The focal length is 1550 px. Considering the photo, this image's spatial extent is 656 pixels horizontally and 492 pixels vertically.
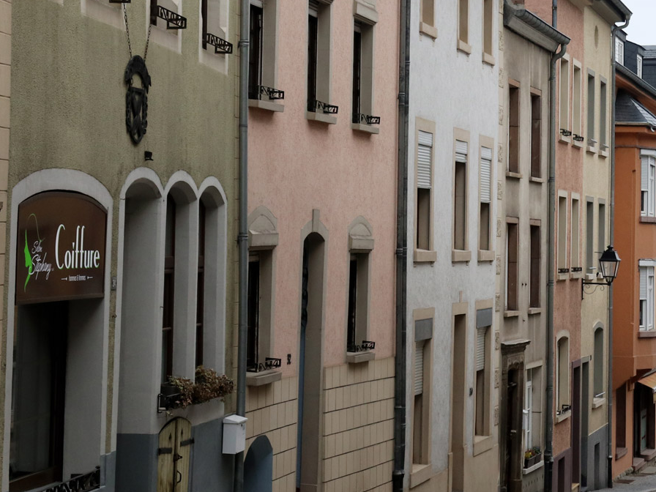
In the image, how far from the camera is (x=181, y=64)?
15.0 m

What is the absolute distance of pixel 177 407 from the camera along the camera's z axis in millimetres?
15056

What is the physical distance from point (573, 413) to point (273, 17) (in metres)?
21.9

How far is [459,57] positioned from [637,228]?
61.2 ft

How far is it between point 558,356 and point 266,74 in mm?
19441

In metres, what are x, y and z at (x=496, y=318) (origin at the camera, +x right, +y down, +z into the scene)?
(3.27, 1.39, 29.95)

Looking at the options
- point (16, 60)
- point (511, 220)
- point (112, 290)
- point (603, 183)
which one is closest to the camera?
point (16, 60)

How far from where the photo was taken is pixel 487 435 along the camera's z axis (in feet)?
97.7

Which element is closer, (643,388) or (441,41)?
(441,41)

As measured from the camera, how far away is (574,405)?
124 feet

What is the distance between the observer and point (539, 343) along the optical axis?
1326 inches

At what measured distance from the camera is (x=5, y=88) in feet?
35.5

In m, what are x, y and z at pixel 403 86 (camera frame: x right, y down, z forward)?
(1.13, -2.41, 23.32)

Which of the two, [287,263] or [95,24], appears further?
[287,263]

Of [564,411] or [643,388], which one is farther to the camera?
[643,388]

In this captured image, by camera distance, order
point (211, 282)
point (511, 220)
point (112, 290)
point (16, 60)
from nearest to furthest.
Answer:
point (16, 60) < point (112, 290) < point (211, 282) < point (511, 220)

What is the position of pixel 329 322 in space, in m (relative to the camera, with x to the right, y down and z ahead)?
(0.03, 1.01, 20.46)

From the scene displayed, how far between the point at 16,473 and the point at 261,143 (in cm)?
654

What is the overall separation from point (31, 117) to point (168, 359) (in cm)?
469

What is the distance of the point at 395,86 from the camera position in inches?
914

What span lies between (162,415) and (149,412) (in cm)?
34

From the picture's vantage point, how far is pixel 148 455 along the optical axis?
47.8ft

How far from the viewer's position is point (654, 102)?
1829 inches
